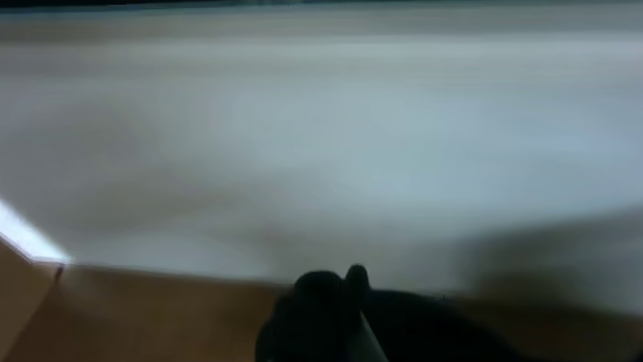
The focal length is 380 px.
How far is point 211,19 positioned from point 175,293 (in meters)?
0.434

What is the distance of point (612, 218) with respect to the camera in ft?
1.176

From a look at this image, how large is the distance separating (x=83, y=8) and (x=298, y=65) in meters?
0.182

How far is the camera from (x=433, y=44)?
260mm

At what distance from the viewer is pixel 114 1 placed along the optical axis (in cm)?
30.2

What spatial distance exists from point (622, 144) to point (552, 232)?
12.8 cm

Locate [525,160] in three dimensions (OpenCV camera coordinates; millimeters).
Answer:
(175, -17, 318)

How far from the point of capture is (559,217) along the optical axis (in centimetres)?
36.8

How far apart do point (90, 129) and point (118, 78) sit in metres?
0.083

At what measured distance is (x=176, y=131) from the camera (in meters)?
0.356

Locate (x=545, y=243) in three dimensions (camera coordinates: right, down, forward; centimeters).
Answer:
(24.4, 6.8, 40.3)

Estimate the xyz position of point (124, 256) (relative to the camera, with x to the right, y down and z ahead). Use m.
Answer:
(-0.296, 0.113, 0.576)

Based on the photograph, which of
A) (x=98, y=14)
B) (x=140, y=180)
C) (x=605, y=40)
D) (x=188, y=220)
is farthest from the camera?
(x=188, y=220)

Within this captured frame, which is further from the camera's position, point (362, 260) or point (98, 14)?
point (362, 260)

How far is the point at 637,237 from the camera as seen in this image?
37.4cm

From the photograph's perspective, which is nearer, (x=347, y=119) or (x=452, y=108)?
(x=452, y=108)

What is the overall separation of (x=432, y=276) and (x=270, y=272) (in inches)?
8.86

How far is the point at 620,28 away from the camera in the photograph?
0.240 metres

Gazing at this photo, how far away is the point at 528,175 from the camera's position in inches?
13.08

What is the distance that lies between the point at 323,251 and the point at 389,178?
0.163 meters

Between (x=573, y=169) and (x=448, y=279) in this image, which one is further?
(x=448, y=279)

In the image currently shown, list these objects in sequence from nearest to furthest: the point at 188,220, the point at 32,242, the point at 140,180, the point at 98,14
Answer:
the point at 98,14, the point at 140,180, the point at 188,220, the point at 32,242

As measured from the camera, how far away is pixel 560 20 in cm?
24.7
